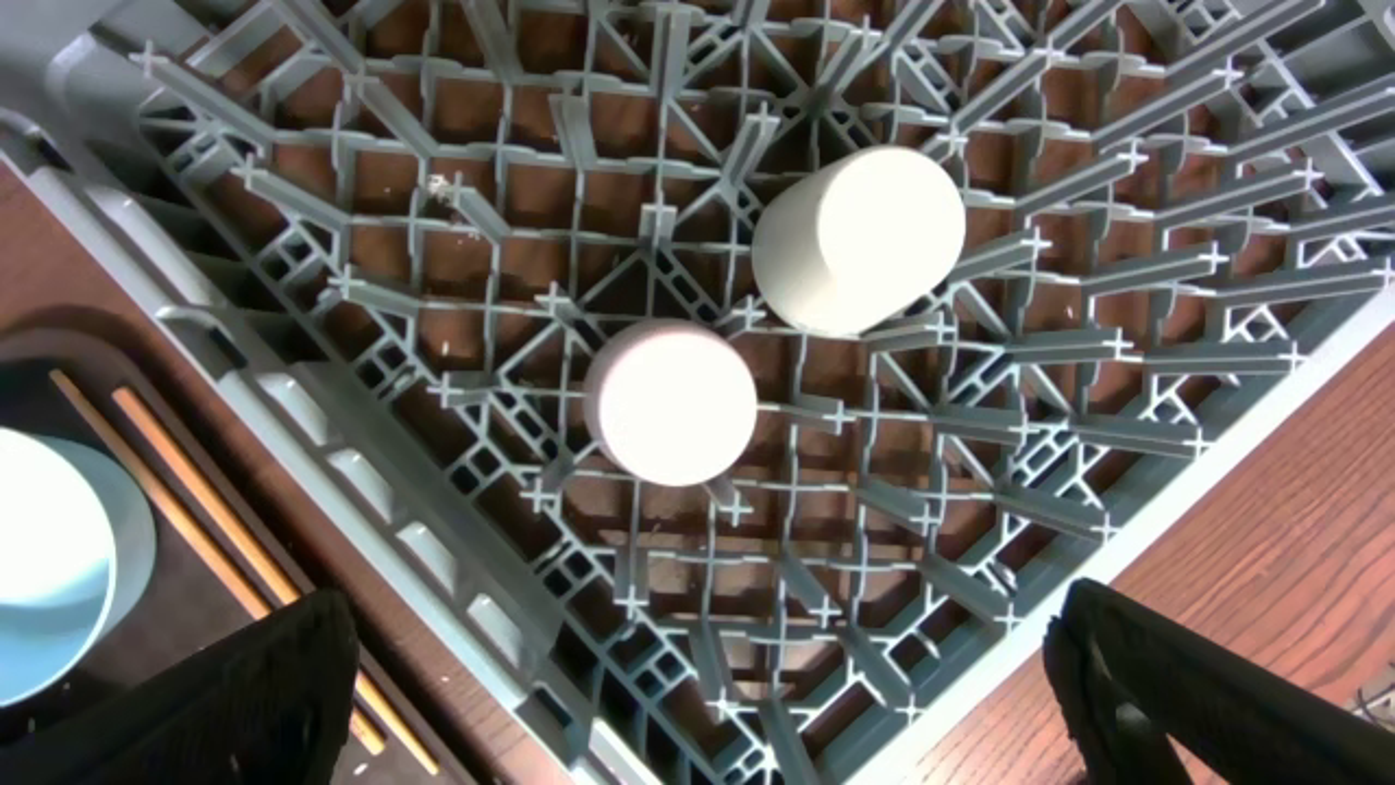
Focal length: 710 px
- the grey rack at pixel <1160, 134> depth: 14.1 inches
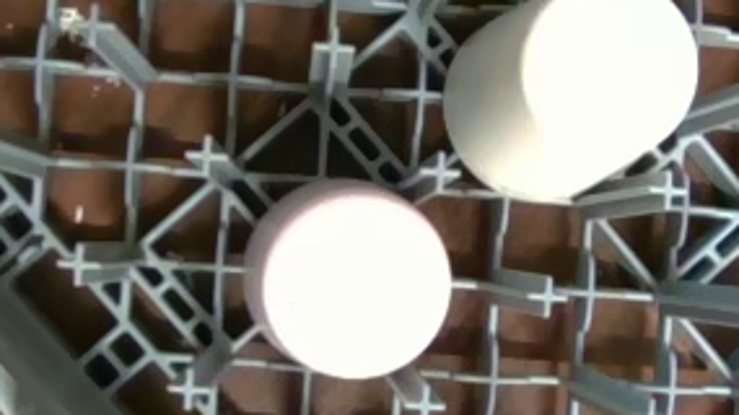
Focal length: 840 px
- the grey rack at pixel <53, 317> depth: 13.6 inches
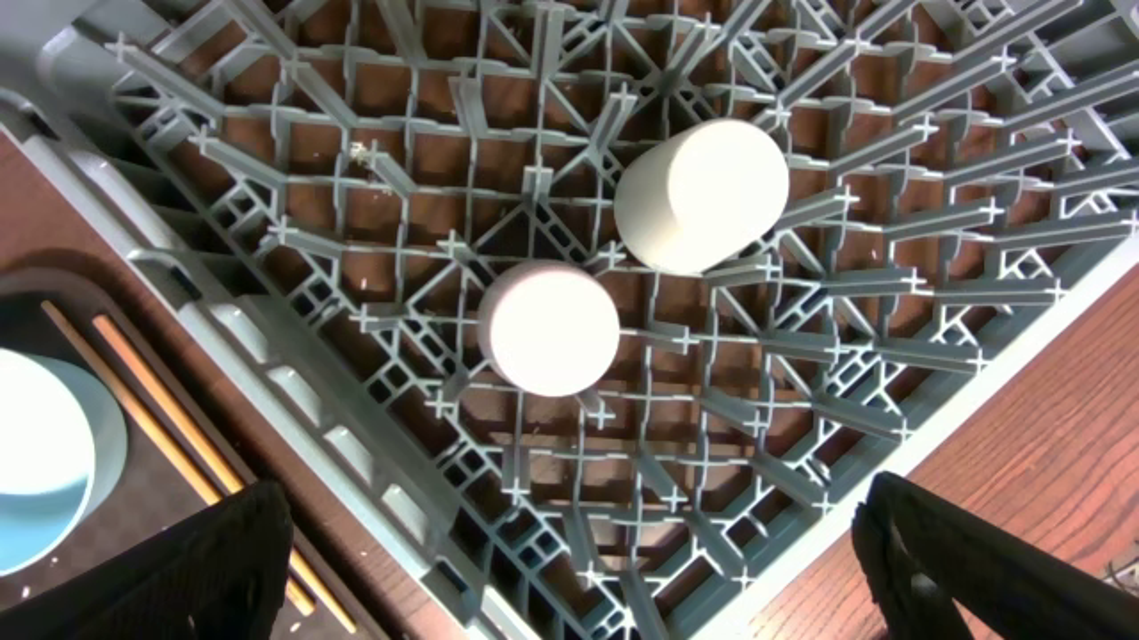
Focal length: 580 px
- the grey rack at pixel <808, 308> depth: 14.0 inches
